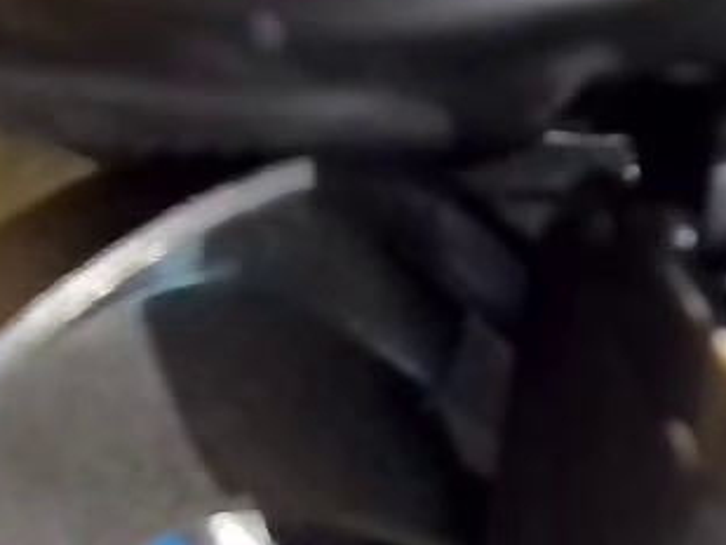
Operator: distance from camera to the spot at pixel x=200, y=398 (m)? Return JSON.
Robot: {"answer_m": 0.091}
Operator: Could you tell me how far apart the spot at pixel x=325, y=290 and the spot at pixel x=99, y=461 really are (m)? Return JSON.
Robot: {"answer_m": 0.038}
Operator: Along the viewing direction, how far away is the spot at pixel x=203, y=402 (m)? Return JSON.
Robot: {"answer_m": 0.091}
